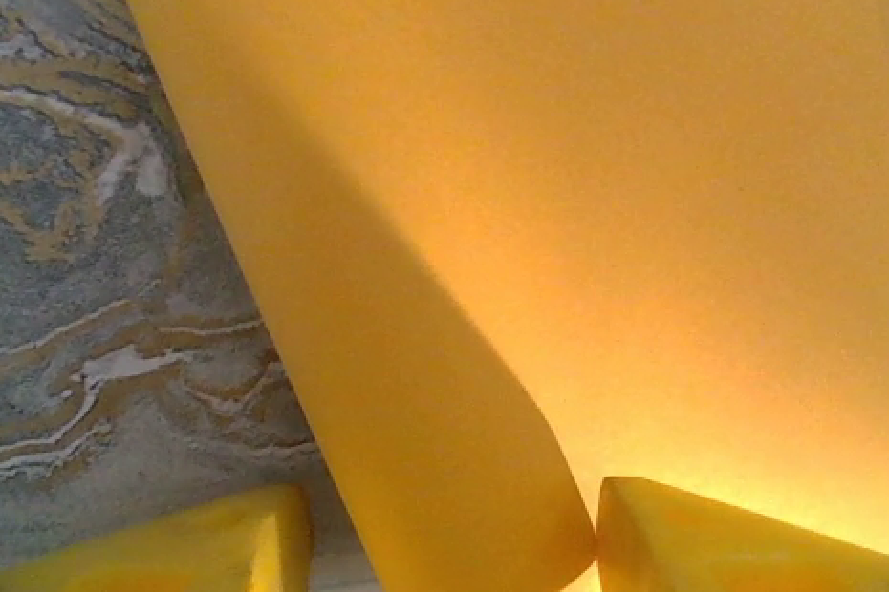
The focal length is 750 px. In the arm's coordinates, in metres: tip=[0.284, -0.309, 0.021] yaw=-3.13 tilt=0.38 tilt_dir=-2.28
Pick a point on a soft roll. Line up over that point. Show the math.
Soft roll: pixel (467, 487)
Where the gripper would land: (448, 521)
Offset right in the image ≈ 0.002 m
Offset up in the image ≈ 0.005 m
Image right, in the arm's axes = (cos(yaw), sin(yaw)) = (cos(-3.13), sin(-3.13)) = (-1.000, -0.012)
Image up, in the arm's axes = (-sin(yaw), cos(yaw)) = (0.012, -1.000)
Move = offset right * image right + offset up * image up = 0.002 * (-1.000, -0.012) + 0.005 * (0.012, -1.000) = (-0.002, -0.005) m
Goal = tip + move = (0.284, -0.309) + (-0.002, -0.005) = (0.282, -0.314) m
Length of the move = sqrt((-0.002)^2 + (-0.005)^2) = 0.005 m
Already lined up (within 0.02 m)? 0.005 < 0.02, so yes
